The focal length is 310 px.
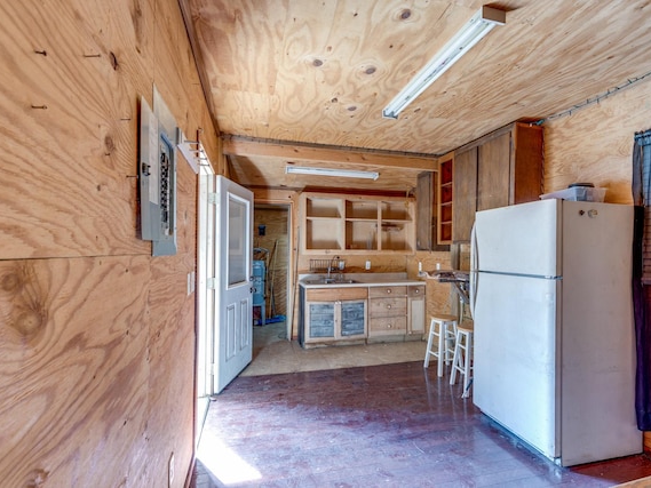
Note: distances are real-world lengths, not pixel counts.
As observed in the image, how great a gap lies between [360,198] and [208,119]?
285cm

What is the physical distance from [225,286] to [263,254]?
2.89m

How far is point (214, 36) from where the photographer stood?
170 centimetres

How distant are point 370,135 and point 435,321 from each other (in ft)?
6.99

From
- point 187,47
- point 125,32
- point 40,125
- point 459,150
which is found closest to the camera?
point 40,125

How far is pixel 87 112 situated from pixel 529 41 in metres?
2.08

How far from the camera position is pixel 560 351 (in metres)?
1.93

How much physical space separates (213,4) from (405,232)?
4319 mm

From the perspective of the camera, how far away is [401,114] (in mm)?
2635

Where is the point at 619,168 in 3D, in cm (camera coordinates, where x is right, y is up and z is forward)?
(215, 55, 221)

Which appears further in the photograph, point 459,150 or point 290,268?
point 290,268

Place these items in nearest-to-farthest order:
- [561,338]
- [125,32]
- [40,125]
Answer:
[40,125]
[125,32]
[561,338]

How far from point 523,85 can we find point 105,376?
2.75 m

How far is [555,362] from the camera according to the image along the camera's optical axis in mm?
1923

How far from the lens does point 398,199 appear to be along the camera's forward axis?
5.03 metres

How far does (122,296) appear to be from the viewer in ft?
2.82

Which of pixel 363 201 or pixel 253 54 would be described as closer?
pixel 253 54

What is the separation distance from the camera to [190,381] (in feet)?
6.44

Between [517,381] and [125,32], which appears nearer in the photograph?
[125,32]

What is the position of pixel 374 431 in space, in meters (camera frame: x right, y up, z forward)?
(0.38, -1.43, 2.36)

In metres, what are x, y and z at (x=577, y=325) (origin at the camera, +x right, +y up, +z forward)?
(1.63, -0.53, 1.96)

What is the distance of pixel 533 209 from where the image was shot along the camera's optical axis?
6.72 feet

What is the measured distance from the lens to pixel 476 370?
2.59 metres
